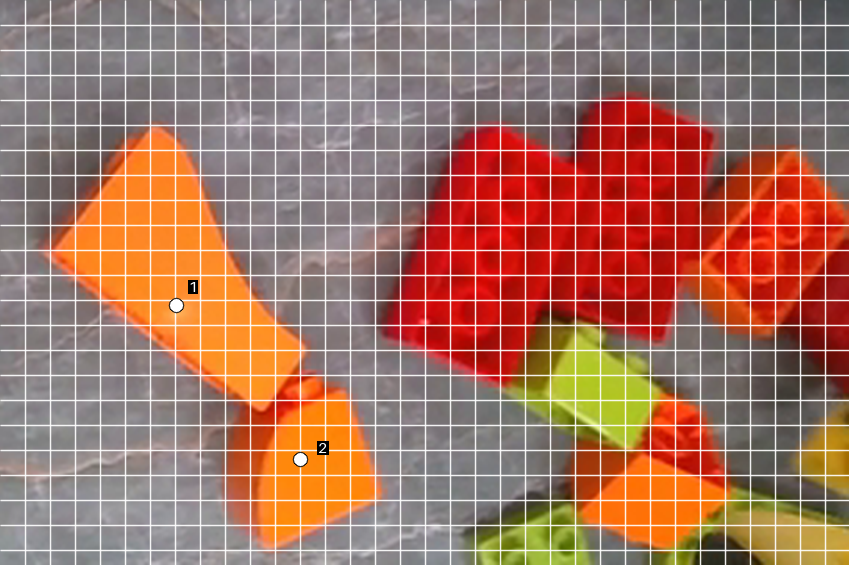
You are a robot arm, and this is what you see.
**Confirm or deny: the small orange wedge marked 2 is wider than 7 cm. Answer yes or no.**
no

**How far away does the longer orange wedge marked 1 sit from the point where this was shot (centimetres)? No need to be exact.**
27

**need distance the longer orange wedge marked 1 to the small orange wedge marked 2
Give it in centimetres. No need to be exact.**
5

